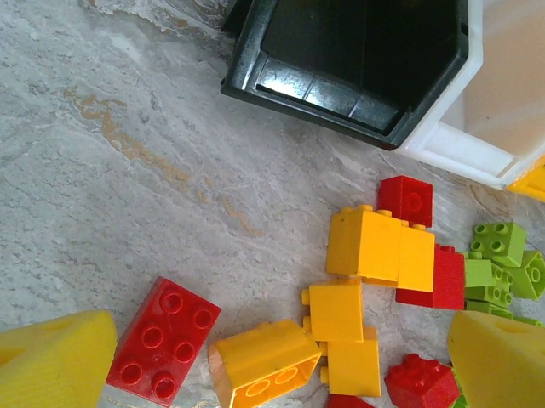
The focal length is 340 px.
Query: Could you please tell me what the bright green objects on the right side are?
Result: Toy building bricks
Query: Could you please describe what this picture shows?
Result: Red, yellow and green toy building bricks lie on a grey marbled surface near black, white and yellow bins, with the yellow fingers of a gripper at the lower edges.
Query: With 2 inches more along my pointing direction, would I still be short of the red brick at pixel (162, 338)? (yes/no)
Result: no
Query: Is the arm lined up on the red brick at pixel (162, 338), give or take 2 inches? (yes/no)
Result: no
